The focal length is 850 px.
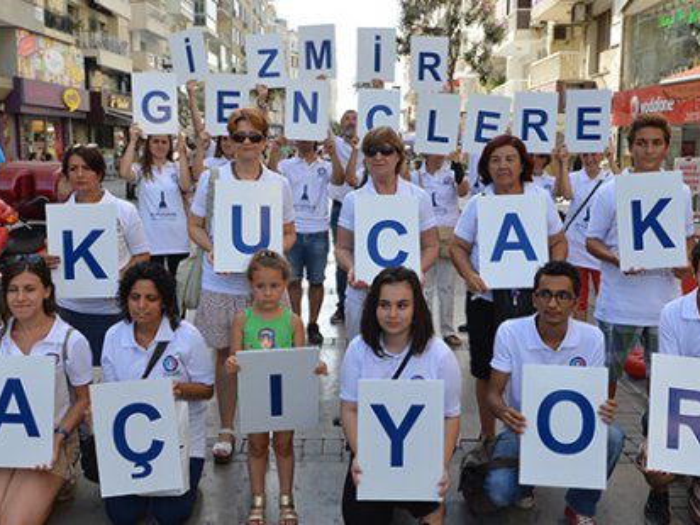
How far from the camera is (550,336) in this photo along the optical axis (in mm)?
3797

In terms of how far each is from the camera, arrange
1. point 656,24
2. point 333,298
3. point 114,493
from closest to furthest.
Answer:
point 114,493 → point 333,298 → point 656,24

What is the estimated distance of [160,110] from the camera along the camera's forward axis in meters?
6.18

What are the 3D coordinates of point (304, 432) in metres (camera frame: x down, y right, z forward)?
(1.05, -0.28, 5.25)

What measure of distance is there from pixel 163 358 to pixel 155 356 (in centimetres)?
4

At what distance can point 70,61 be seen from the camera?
3646 centimetres

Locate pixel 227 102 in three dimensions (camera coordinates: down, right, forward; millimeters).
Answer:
(-1217, -926, 6473)

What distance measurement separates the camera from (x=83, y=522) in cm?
405

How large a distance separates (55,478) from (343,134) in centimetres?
434

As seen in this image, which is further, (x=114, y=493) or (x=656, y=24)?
(x=656, y=24)

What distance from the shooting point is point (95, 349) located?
5.06 m

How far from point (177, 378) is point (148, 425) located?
1.10ft

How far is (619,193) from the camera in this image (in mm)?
4436

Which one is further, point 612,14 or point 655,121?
point 612,14

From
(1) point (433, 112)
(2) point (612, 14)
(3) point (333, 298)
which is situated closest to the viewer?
(1) point (433, 112)

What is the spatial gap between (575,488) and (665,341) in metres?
0.82

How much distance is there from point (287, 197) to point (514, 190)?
1.29 m

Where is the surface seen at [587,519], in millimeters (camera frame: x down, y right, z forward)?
(1155, 1068, 3789)

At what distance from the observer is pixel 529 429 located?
11.6ft

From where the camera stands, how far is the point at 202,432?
4063mm

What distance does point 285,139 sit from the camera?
686 cm

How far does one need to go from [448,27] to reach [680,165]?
14.2 metres

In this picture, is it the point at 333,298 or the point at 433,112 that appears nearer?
the point at 433,112
